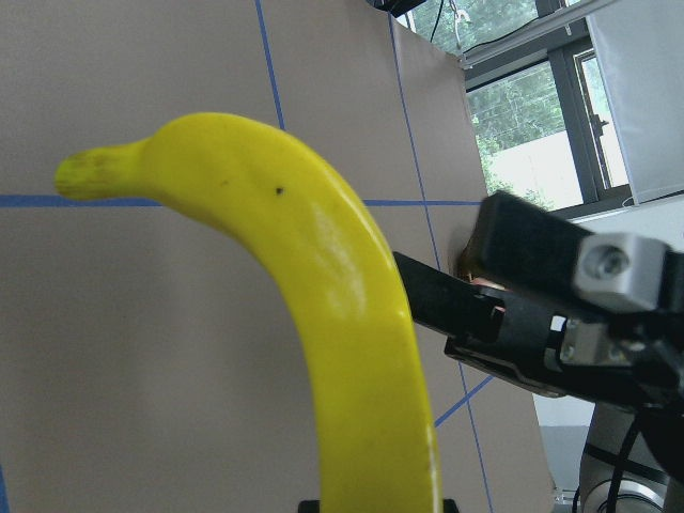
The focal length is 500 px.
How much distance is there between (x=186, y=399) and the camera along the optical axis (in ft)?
1.590

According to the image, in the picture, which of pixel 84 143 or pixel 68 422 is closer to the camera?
pixel 68 422

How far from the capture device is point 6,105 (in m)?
0.401

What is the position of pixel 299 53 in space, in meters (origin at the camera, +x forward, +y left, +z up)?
(0.744, 0.063, 0.307)

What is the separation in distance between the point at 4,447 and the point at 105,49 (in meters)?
0.364

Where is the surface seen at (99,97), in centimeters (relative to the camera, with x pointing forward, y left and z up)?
(46.9, 22.9, 15.2)

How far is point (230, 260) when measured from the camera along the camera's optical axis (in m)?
0.561

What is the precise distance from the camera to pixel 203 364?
1.666 feet

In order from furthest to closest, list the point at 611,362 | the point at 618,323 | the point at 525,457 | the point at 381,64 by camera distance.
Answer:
1. the point at 525,457
2. the point at 381,64
3. the point at 611,362
4. the point at 618,323

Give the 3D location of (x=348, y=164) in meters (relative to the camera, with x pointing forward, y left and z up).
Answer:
(0.797, -0.011, 0.152)

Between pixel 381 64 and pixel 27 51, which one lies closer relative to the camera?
pixel 27 51

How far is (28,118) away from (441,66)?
3.309ft

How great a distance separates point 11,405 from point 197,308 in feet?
0.607

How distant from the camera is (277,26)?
2.337 ft

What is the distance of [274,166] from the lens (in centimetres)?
13.2

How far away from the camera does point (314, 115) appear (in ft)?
2.443

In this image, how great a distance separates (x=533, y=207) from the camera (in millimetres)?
143

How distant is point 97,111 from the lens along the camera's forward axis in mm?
465

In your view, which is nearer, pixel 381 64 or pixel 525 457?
pixel 381 64

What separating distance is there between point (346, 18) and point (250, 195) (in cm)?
85.0

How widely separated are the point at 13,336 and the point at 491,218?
1.244 feet

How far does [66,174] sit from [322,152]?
23.06 inches

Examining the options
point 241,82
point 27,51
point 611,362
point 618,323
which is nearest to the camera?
point 618,323
